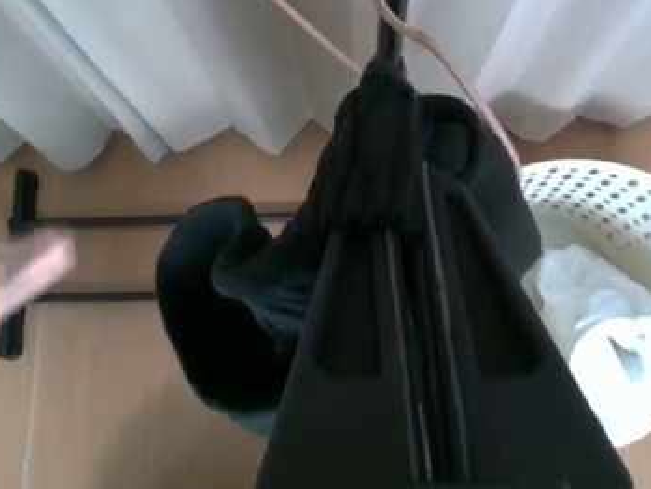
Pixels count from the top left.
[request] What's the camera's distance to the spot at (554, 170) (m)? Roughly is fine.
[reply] roughly 1.05 m
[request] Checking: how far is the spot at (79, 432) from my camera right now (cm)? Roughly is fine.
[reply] roughly 129 cm
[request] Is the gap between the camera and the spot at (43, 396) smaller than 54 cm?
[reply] no
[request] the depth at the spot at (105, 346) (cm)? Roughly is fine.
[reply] roughly 133 cm
